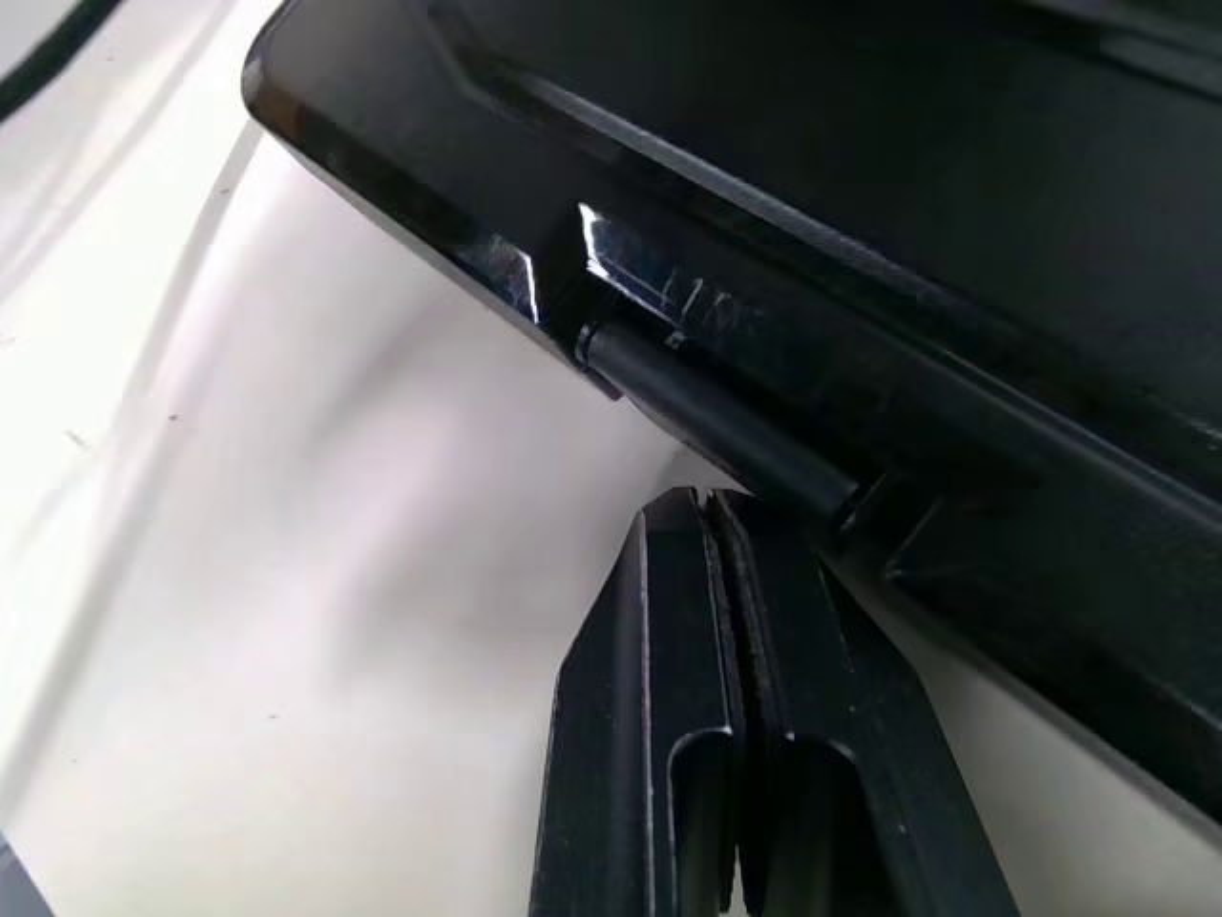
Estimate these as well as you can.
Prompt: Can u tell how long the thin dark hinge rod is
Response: 3.2 cm

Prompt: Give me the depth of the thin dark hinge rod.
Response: 7.6 cm

